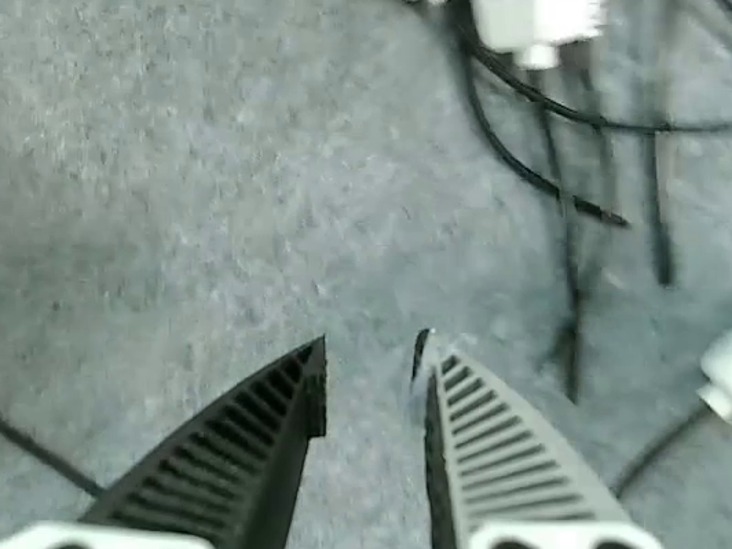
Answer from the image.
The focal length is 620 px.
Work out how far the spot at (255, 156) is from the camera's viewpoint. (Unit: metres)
About 0.243 m.
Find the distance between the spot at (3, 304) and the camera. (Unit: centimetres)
It's about 27.2 cm away.
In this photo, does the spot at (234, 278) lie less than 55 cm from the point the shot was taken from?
yes
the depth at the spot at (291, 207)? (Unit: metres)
Estimated at 0.246 m.
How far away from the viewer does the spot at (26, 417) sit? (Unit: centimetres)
Estimated at 28.2 cm.
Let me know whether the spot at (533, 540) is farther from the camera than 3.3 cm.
yes
